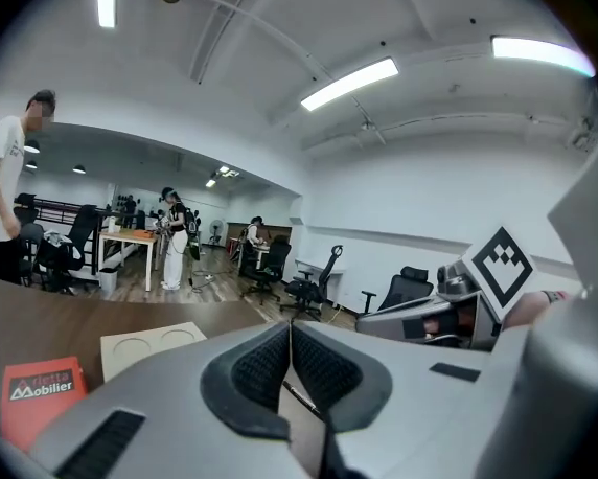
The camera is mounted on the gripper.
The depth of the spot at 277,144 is 2671 millimeters.
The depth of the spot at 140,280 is 1637 millimeters.
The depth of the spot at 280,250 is 2487 millimeters.
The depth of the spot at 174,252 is 1769 millimeters.
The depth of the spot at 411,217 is 1947 millimeters.
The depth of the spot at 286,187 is 2887 millimeters.
